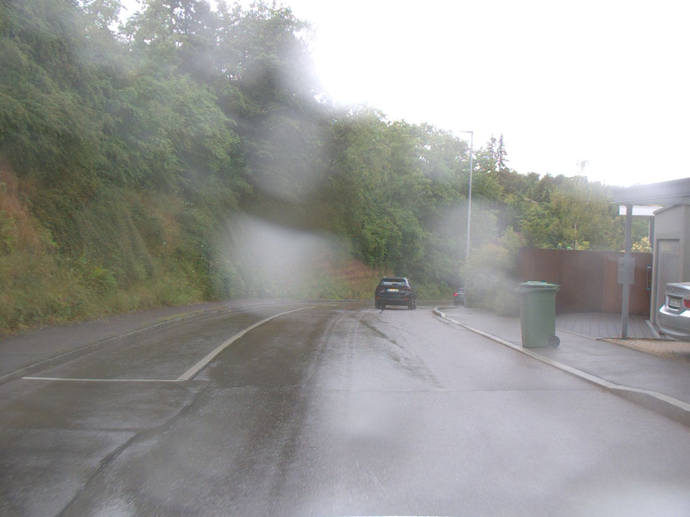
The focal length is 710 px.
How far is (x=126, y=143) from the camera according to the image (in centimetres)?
2134

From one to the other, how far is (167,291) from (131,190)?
341cm

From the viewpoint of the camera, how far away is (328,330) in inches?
596

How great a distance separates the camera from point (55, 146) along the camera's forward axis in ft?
50.2

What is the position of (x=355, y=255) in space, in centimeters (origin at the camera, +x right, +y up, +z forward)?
(91, 24, 5980)

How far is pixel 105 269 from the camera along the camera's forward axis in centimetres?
1613

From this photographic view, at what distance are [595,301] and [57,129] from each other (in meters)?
15.3

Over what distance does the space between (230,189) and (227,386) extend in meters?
28.9

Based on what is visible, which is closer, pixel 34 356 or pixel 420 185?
pixel 34 356

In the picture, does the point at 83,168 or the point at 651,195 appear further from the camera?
the point at 83,168

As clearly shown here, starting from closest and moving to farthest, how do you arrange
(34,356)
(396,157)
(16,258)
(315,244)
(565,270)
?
(34,356) < (16,258) < (565,270) < (315,244) < (396,157)

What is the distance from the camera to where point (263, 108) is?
4220 centimetres

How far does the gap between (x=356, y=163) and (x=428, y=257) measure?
75.0ft

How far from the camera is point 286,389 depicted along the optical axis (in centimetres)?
799

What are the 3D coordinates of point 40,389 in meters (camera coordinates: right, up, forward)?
(-3.29, -1.35, 7.73)

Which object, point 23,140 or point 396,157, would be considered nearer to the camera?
point 23,140

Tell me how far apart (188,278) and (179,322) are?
892 centimetres

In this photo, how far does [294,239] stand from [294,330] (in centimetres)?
3213

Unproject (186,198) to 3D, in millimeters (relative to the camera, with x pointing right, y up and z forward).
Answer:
(-6514, 2342, 29253)

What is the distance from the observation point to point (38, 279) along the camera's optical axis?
525 inches

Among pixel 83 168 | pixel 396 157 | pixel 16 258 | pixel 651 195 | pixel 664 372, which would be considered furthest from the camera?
pixel 396 157

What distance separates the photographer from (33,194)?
15.1 meters

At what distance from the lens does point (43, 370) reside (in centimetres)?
901
